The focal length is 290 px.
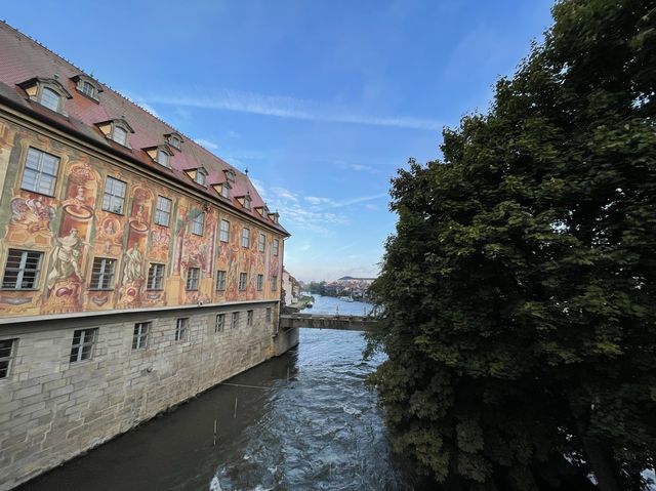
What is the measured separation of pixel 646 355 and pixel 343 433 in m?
11.7

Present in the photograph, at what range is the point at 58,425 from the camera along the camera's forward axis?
31.7ft

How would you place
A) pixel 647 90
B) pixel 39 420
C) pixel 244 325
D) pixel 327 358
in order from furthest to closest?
pixel 327 358 > pixel 244 325 > pixel 39 420 > pixel 647 90

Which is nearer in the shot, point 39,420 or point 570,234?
point 570,234

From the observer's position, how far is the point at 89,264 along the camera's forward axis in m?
10.8

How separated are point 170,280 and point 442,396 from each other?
12984 millimetres

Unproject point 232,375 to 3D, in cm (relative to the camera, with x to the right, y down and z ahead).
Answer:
(-643, 873, 1969)

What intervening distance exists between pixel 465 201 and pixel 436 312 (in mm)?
2982

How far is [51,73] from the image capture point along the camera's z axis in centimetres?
1203

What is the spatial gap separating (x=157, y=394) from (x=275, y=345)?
12860 mm

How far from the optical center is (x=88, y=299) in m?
10.7

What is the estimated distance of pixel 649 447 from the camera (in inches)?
190

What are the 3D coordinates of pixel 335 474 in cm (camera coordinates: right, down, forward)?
(27, 813, 1045)

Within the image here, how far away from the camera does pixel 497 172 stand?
725 centimetres

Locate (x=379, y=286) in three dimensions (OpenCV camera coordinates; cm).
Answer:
(194, 154, 1100)

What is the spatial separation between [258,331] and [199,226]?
10.6 meters

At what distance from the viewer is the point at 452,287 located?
7.32m

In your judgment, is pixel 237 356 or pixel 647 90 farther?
pixel 237 356

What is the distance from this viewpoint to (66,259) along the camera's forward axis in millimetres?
10070

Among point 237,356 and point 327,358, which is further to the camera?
point 327,358

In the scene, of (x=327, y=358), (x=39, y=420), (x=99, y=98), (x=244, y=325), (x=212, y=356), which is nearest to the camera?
(x=39, y=420)

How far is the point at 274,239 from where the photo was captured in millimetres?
25922

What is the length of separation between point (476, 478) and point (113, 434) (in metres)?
12.9
